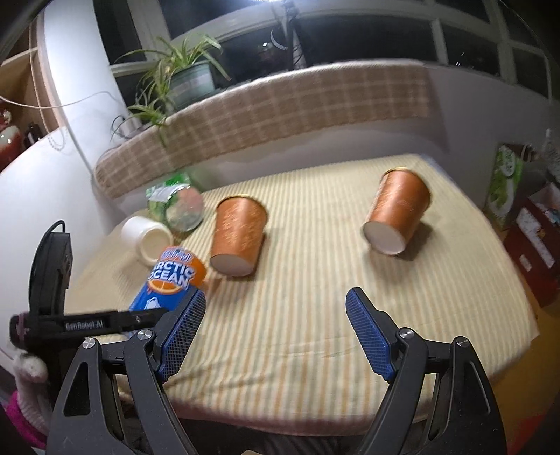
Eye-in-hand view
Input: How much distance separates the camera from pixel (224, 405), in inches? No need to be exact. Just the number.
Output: 6
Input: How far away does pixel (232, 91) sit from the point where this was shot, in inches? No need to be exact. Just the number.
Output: 14
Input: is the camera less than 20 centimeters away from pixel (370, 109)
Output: nope
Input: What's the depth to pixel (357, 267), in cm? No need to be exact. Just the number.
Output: 22
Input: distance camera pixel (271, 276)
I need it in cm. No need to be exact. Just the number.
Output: 25
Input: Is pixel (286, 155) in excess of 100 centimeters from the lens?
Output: nope
